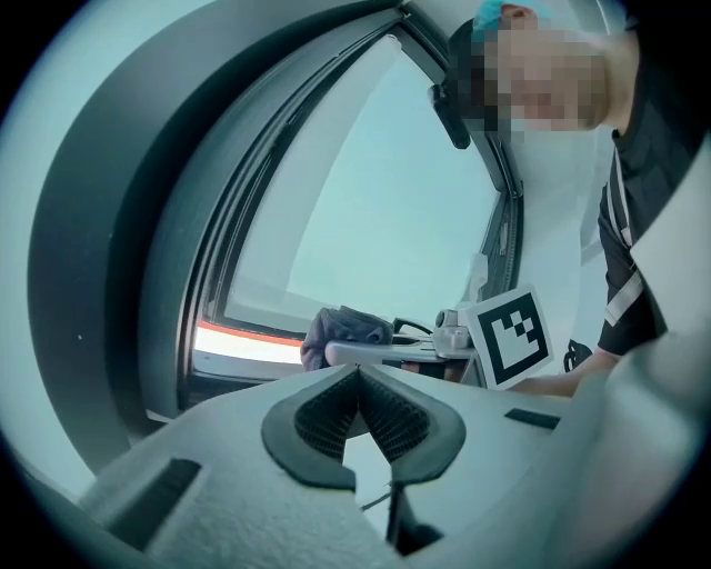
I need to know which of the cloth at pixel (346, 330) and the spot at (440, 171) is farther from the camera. The spot at (440, 171).
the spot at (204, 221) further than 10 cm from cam Yes.
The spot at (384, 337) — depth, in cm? About 15 cm.
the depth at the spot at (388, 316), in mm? About 449 mm.
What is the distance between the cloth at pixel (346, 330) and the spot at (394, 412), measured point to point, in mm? About 90 mm.
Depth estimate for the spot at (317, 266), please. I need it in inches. About 12 in.
